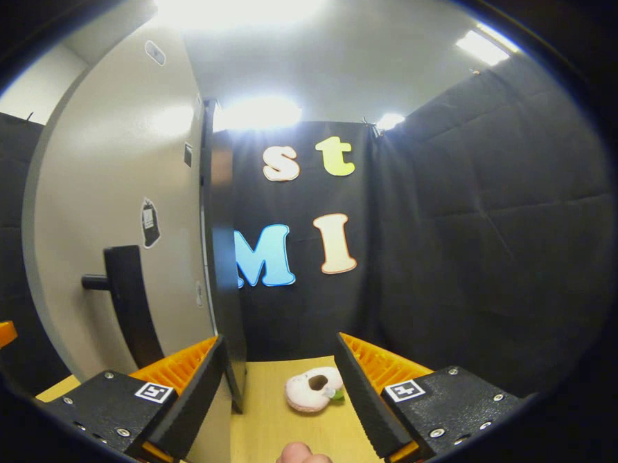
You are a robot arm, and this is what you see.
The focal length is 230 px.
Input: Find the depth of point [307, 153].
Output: 116.1 cm
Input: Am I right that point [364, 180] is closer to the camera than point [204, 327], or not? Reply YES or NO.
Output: NO
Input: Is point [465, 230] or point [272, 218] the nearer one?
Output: point [465, 230]
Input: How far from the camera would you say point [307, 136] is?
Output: 120.2 cm
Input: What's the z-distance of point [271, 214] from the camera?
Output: 102.3 cm
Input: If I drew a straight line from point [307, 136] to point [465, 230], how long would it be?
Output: 99.9 cm
